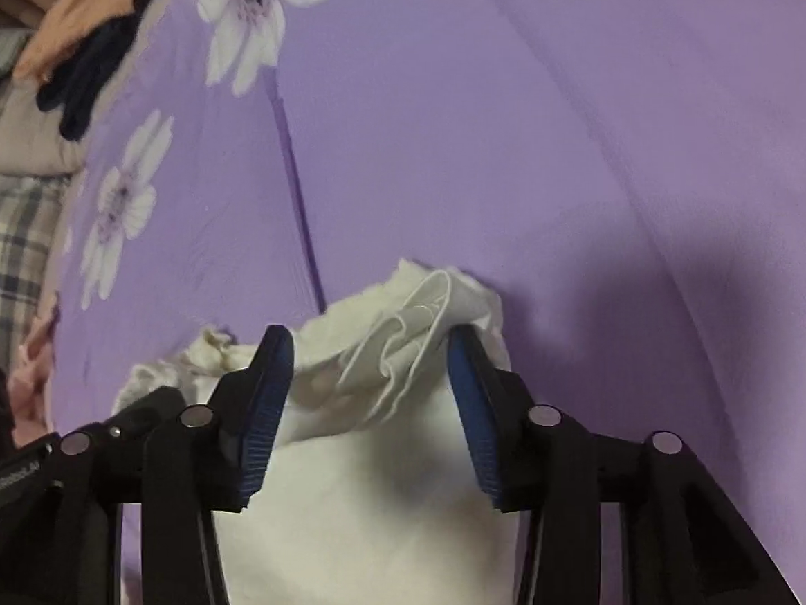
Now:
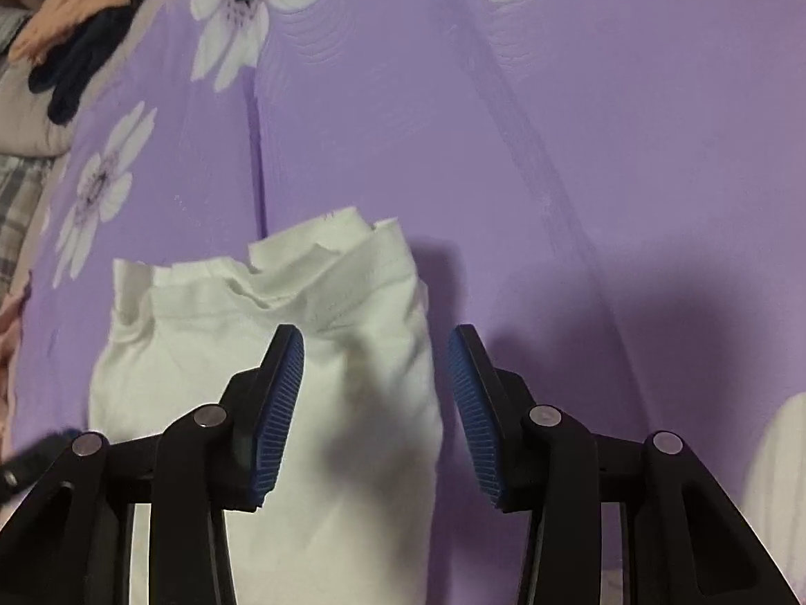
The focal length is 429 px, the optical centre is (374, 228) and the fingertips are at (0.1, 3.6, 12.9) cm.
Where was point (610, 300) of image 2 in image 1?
[687, 290]
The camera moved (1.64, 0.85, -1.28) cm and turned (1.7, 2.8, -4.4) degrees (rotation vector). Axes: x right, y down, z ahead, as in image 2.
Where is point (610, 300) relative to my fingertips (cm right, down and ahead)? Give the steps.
In image 1: (687, 290)
Lens distortion: too large to triangulate
Depth ≈ 13.5 cm
Right of the camera ≈ 8.4 cm
Down from the camera ≈ 2.6 cm
Offset = (right, down, depth) - fingertips = (8.4, 2.6, 13.5) - (0.1, 3.6, 12.9) = (8.3, -1.0, 0.6) cm
Would the fingertips close on that exact spot? no
